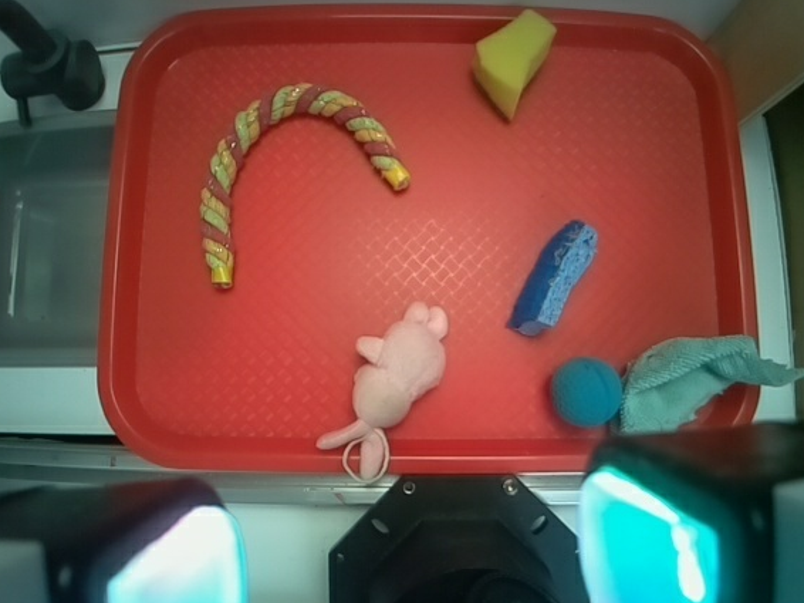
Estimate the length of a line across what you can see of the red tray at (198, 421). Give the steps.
Actual size ≈ 40.9 cm
Opposite edges: (107, 239), (747, 239)
Size in pixels = 747 − 107 = 640 px
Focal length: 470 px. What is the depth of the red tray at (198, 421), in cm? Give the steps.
Distance = focal length × actual size / size in pixels = 470 × 40.9 / 640 = 30.0 cm
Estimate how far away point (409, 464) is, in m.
0.271
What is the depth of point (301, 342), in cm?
29.1
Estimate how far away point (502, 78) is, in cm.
29.3
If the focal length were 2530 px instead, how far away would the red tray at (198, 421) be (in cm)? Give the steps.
Distance = focal length × actual size / size in pixels = 2530 × 40.9 / 640 = 161.7 cm
